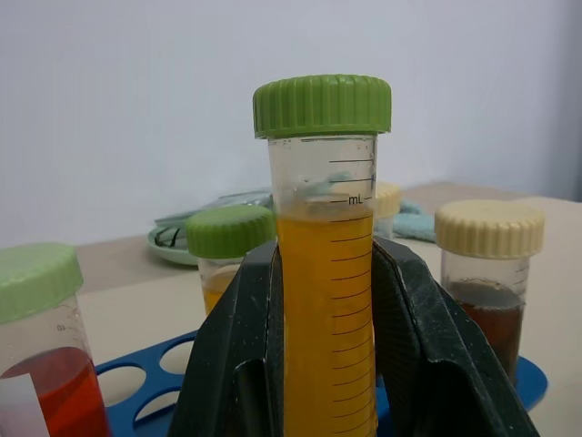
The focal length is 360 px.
| spatial distance the point at column 335, row 399 to the yellow tube at column 327, row 299 | 2.8 cm |
| larger camera distance the point at column 335, row 399 or the point at column 135, row 413 | The point at column 135, row 413 |
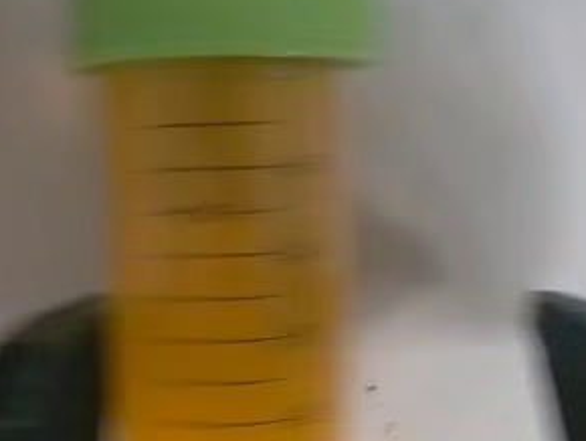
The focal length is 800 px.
| spatial distance the yellow tube at column 223, row 371 to the point at column 522, row 274 | 4.7 cm |
| larger camera distance the point at column 522, row 274 or the yellow tube at column 223, row 371 | The point at column 522, row 274 |
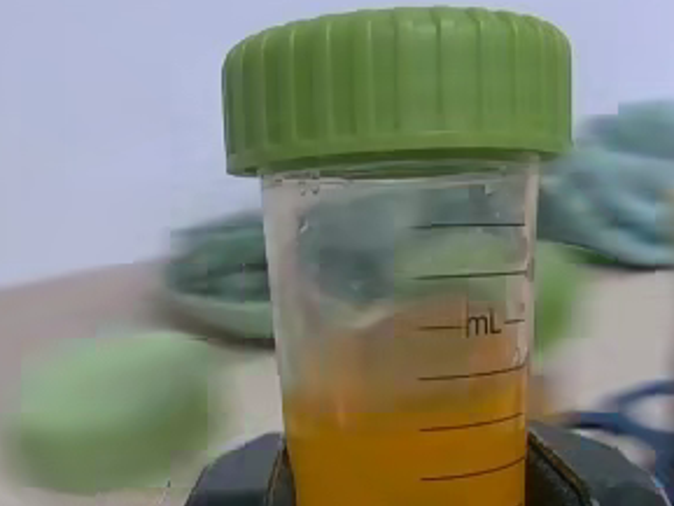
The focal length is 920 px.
| spatial distance the point at column 579, row 458 to the point at column 194, row 369 | 6.8 cm |
| larger camera distance the point at column 194, row 369 or the point at column 425, row 336 | The point at column 194, row 369 |
